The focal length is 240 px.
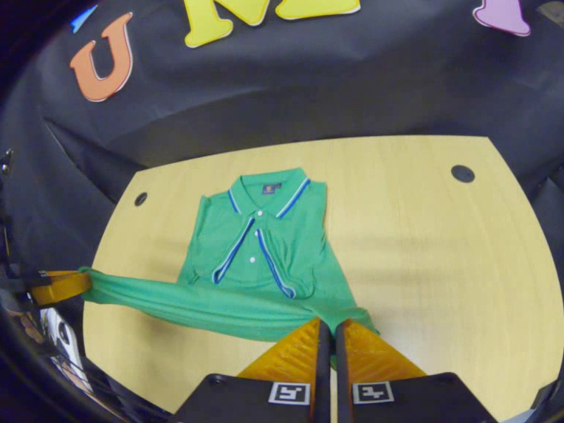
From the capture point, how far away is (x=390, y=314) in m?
0.277

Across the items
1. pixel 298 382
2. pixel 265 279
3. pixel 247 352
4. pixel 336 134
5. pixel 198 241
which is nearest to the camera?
pixel 298 382

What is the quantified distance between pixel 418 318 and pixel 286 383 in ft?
0.936

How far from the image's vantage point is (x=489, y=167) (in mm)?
367

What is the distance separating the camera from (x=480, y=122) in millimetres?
386

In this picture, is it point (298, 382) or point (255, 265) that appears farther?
point (255, 265)

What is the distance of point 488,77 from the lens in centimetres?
27.5

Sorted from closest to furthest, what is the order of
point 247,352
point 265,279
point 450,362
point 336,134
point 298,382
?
point 298,382 → point 450,362 → point 247,352 → point 265,279 → point 336,134

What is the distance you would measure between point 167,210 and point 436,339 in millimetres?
639

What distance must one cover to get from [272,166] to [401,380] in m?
0.536

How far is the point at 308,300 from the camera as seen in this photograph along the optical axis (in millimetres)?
326

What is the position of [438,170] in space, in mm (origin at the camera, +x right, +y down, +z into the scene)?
(320, -100, 408)

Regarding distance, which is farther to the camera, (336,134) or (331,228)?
(336,134)

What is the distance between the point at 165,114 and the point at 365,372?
671mm

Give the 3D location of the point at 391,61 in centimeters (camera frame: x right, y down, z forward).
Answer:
(19.1, -33.5, 33.5)

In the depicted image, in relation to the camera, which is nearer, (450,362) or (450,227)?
(450,362)

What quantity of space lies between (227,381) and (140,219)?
63.9 cm

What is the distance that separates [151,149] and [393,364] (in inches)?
30.91

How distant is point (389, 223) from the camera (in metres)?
0.372

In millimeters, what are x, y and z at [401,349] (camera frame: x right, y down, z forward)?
(151, 214, 238)

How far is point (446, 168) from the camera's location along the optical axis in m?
0.404

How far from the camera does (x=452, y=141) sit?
1.467 ft

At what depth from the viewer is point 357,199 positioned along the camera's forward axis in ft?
1.390
